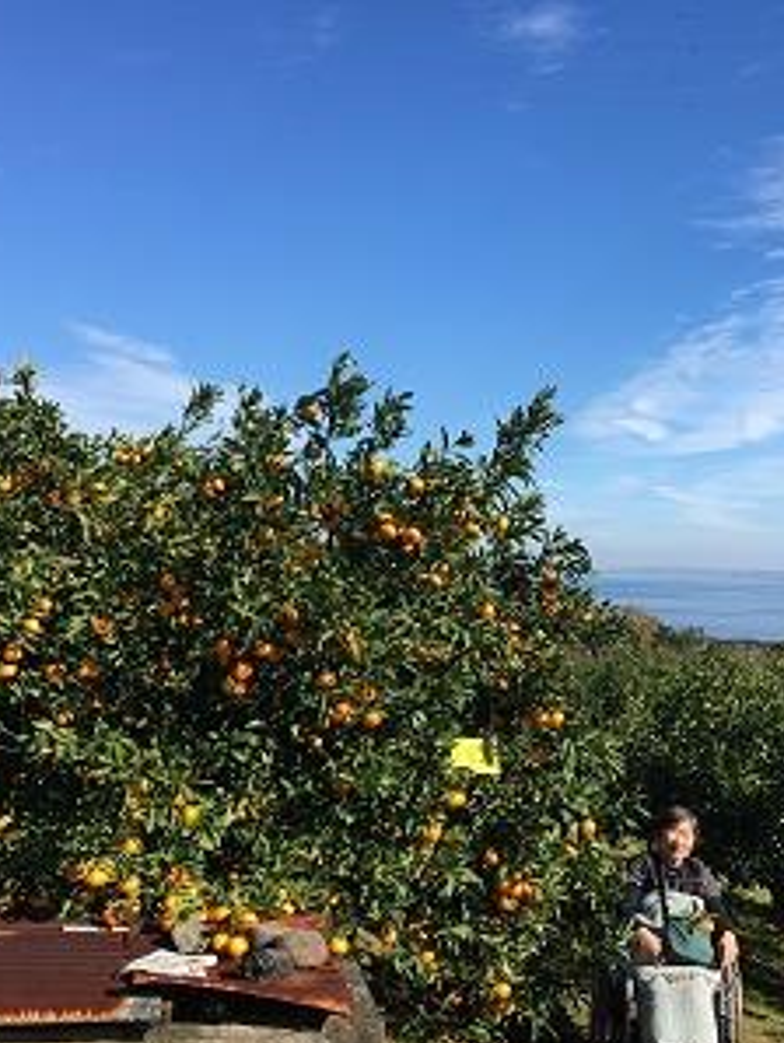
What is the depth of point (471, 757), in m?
6.457
